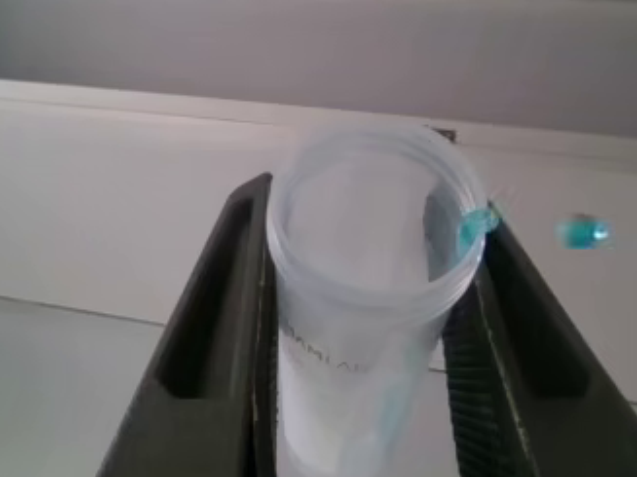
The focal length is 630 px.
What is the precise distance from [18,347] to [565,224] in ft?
3.014

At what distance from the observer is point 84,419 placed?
3.463 feet

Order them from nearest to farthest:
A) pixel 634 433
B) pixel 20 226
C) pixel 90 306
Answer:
pixel 634 433 < pixel 20 226 < pixel 90 306

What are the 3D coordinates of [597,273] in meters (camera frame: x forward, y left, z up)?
(0.830, -0.360, -0.045)

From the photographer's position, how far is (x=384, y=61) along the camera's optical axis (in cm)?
98.5

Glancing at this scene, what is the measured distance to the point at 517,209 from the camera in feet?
2.613

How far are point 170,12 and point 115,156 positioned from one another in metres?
0.283

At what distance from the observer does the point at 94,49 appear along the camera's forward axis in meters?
1.062

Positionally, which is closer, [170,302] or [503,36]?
[503,36]

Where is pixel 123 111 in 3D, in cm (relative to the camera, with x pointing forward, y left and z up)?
(84.5, 26.6, 17.3)

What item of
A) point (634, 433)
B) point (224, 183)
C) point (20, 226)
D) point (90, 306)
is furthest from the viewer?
point (90, 306)

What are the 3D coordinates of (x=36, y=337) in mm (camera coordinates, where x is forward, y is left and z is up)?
(1100, 502, -176)

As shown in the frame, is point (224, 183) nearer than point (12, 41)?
Yes

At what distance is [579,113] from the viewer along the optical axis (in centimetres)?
97.5

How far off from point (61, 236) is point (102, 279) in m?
0.098

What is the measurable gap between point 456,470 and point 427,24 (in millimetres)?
673

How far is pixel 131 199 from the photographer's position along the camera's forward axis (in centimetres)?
92.1

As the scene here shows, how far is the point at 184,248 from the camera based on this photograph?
3.144 ft

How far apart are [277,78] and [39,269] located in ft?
1.697

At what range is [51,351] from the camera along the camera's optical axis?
1091mm

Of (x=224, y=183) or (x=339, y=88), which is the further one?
(x=339, y=88)

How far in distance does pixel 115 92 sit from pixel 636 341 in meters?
0.797

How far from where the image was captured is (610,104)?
3.150 feet
